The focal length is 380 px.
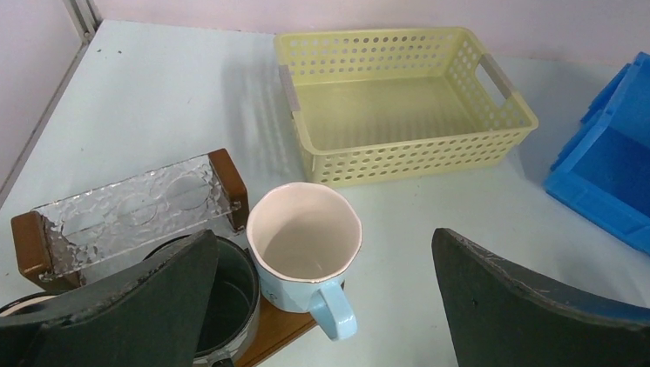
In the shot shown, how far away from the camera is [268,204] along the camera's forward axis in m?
0.284

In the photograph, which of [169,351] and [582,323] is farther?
[169,351]

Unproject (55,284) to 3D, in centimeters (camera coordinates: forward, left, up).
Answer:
(32.2, 23.5, -8.8)

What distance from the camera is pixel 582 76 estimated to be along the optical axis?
0.674 meters

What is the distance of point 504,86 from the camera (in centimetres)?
49.3

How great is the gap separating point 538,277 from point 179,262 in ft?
0.327

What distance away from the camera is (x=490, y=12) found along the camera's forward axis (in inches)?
24.84

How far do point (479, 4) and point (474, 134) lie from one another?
31.8 cm

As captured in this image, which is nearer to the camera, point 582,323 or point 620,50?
point 582,323

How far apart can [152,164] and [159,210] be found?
0.426 ft

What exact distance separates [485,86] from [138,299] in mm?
634

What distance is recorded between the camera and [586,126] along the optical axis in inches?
17.94

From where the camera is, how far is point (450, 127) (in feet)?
1.796

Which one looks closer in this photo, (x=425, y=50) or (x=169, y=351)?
(x=169, y=351)

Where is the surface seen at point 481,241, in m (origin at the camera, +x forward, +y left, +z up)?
(0.443, -0.187, -0.069)

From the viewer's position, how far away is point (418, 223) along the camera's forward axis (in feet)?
1.472

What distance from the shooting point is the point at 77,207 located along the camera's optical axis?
33.9cm

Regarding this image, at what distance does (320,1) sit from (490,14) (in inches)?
11.31

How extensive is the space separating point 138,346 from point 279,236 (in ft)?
0.761

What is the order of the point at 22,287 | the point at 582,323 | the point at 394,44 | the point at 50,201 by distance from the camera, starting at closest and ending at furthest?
1. the point at 582,323
2. the point at 22,287
3. the point at 50,201
4. the point at 394,44

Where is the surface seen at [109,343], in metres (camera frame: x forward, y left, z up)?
(0.077, 0.045, -0.033)

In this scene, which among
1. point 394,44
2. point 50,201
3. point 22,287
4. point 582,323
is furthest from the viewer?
point 394,44

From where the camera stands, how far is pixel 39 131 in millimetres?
520
